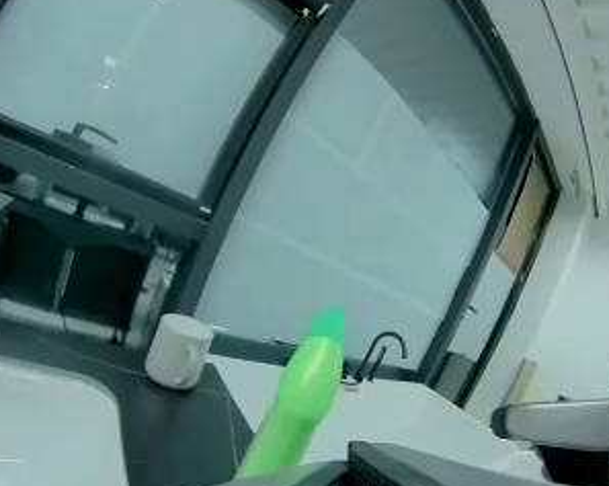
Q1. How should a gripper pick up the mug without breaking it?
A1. Gently, by the handle or sides.

Q2. Work out how far the point at (562, 378) is from the camera's viewpoint. Measure in cm.
A2. 216 cm.

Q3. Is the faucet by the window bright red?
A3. No, it's black.

Q4. If I drew a straight line from the spot at (294, 415) to the point at (388, 87), how long would it be (cm)?
A4. 136 cm.

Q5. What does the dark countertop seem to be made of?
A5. It looks like dark stone with pale veins.

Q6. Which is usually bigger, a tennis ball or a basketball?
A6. A basketball.

